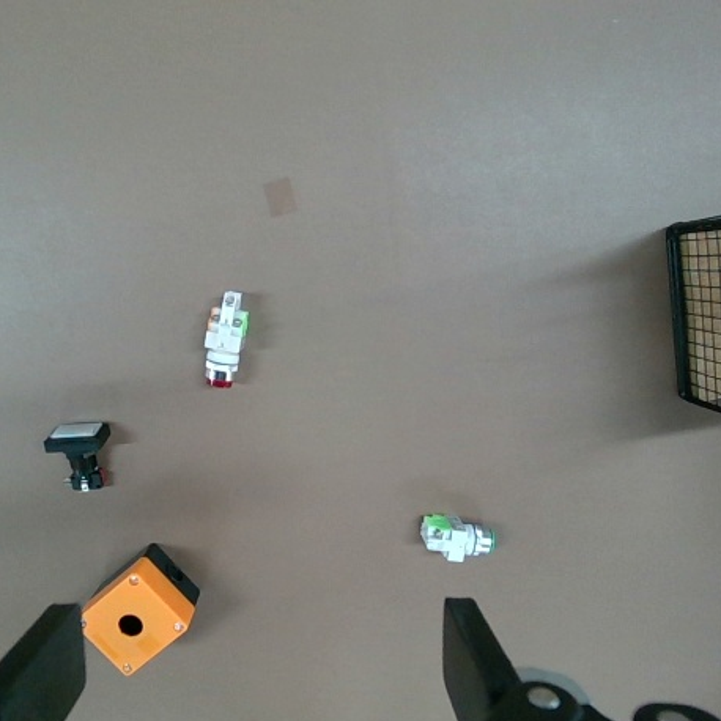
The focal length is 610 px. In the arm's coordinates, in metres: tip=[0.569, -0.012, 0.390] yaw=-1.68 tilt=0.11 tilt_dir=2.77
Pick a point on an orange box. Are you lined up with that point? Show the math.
Orange box: pixel (140, 610)
Where the gripper would land: (306, 368)
Gap right in the image: about -0.145 m
Gap up in the image: about -0.198 m
Image right, in the arm's axes = (cos(yaw), sin(yaw)) = (cos(-1.68), sin(-1.68)) = (-0.109, -0.994)
Image up, in the arm's axes = (-sin(yaw), cos(yaw)) = (0.994, -0.109)
Move = gap right * image right + gap up * image up = -0.145 * (-0.109, -0.994) + (-0.198) * (0.994, -0.109) = (-0.181, 0.166) m
Goal = tip + move = (0.569, -0.012) + (-0.181, 0.166) = (0.388, 0.154) m
Length of the move = sqrt((-0.181)^2 + 0.166^2) = 0.246 m
Lined up (within 0.02 m)? 0.246 >= 0.02, so no
